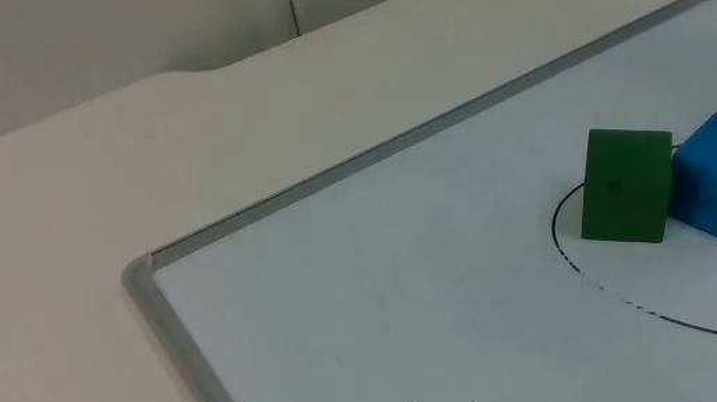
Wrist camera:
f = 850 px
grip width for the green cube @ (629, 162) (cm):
4.9
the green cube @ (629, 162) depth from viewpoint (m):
0.504
